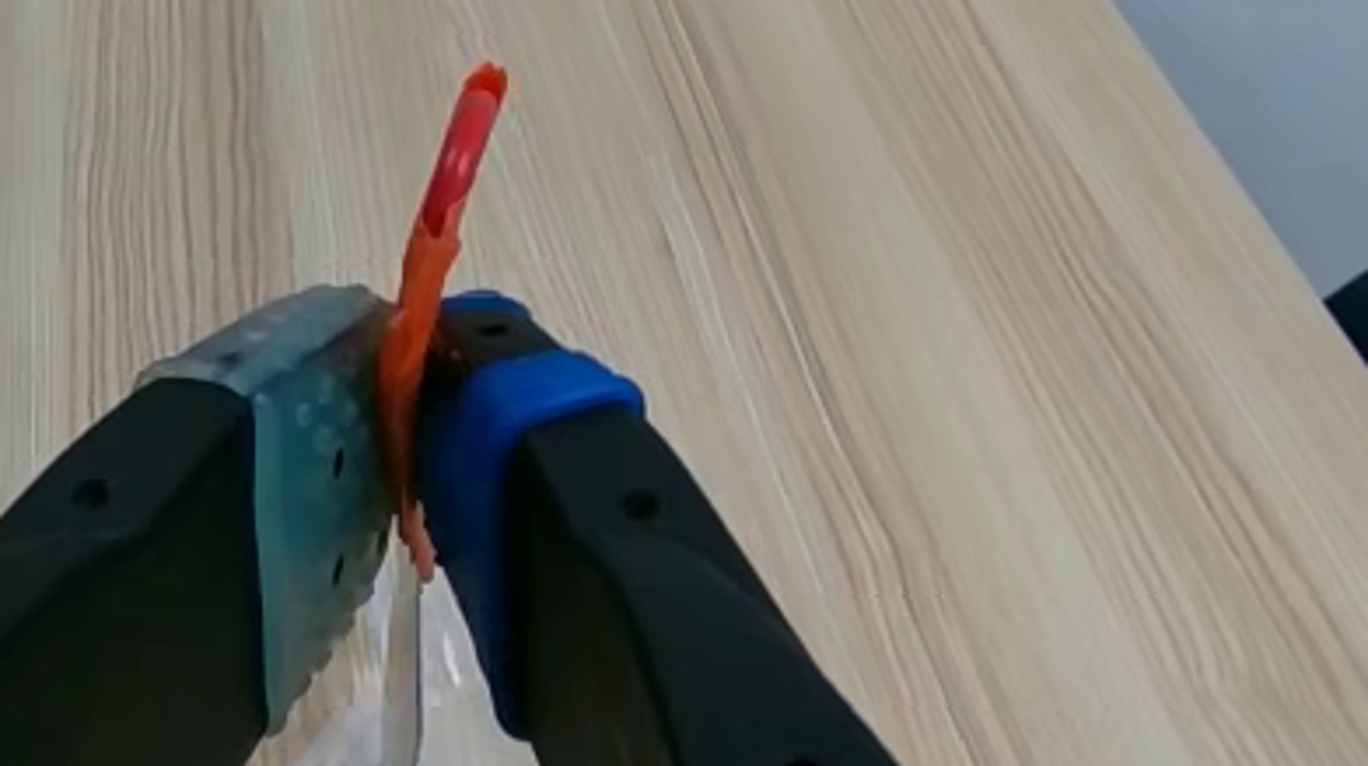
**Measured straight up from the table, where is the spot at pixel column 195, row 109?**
0.0 centimeters.

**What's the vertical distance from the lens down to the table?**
38.6 centimeters.

